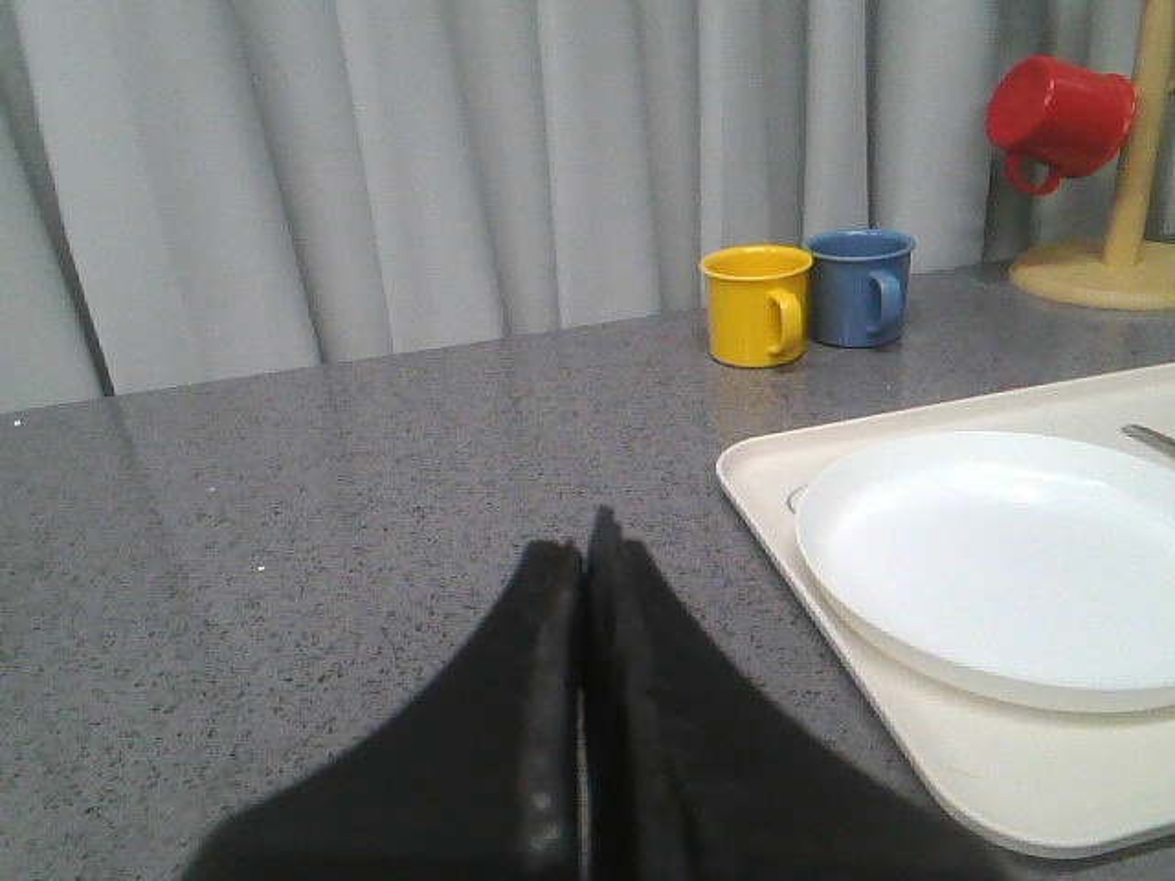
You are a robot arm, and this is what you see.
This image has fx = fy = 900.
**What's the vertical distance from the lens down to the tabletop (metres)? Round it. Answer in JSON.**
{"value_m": 0.25}

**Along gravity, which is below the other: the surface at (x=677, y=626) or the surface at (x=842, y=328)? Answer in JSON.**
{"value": "surface at (x=842, y=328)"}

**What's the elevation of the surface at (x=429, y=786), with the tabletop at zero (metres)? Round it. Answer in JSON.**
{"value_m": 0.20}

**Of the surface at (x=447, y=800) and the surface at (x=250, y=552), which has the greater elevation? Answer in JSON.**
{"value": "surface at (x=447, y=800)"}

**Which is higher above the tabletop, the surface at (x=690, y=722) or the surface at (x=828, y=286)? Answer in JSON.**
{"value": "surface at (x=690, y=722)"}

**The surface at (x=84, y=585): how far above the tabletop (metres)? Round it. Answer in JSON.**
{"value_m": 0.00}

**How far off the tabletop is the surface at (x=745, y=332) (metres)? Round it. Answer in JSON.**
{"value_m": 0.03}

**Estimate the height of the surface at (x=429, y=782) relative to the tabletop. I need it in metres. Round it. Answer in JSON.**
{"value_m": 0.20}

